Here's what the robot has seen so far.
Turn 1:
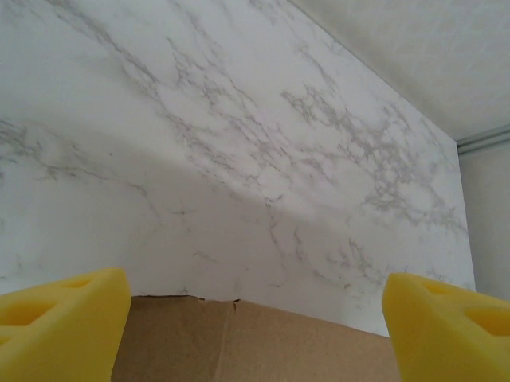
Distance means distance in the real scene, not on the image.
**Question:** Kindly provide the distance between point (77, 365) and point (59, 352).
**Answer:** My estimate is 0.9 centimetres.

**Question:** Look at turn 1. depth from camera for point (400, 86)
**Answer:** The camera is 62.4 centimetres from point (400, 86).

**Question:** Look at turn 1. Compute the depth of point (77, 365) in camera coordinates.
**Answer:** Roughly 7.1 centimetres from the viewpoint.

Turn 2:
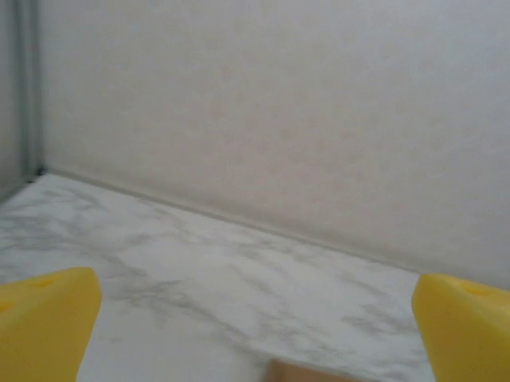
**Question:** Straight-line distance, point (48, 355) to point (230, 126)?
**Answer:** Somewhere around 49.5 centimetres.

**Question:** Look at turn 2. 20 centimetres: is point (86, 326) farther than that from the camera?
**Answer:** No.

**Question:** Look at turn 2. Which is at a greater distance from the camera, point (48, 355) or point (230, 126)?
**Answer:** Point (230, 126) is the farther one.

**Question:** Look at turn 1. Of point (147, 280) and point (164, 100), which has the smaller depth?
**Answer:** Point (147, 280) is in front.

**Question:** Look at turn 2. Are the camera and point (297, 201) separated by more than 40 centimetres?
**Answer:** Yes.

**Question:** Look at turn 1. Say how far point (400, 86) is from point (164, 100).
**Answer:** Close to 51.5 centimetres.

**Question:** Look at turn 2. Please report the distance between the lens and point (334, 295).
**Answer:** Somewhere near 52.4 centimetres.

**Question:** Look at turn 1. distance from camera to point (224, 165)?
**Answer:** It's roughly 32.5 centimetres from the lens.

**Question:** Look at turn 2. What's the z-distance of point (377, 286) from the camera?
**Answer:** Maybe 57.8 centimetres.

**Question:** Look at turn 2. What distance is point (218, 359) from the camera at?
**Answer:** About 37.3 centimetres from the camera.

